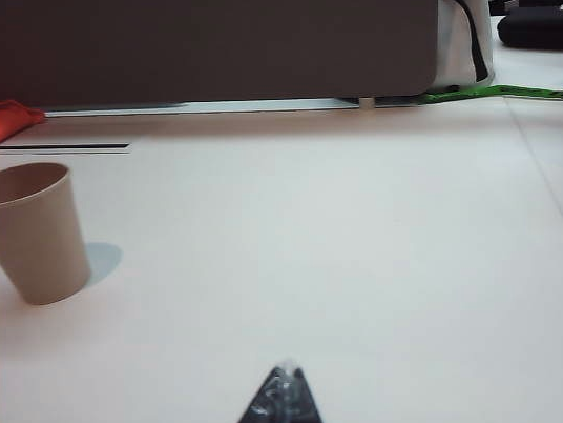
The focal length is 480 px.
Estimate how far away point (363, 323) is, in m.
0.324
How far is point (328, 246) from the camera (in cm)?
40.7
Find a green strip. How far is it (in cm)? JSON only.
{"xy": [504, 92], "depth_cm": 70.9}
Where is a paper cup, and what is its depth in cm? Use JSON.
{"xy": [35, 232], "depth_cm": 34.2}
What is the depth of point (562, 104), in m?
0.657
